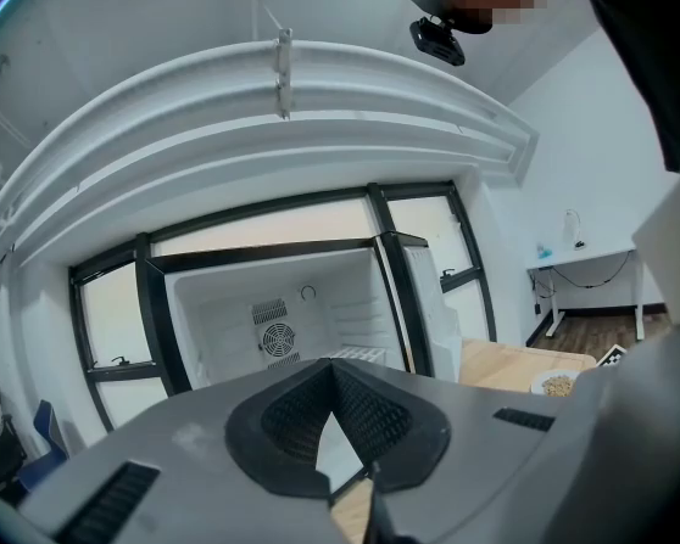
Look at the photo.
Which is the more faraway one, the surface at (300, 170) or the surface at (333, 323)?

The surface at (300, 170).

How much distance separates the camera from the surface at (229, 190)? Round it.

85cm.

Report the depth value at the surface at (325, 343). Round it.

51cm.

